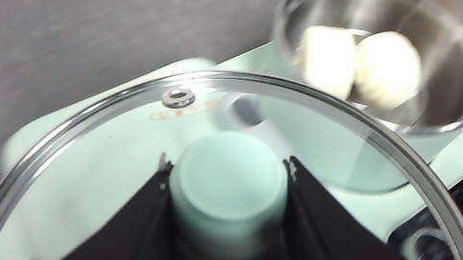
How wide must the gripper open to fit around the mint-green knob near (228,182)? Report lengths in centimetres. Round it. 3
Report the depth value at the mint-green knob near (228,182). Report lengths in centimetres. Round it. 10
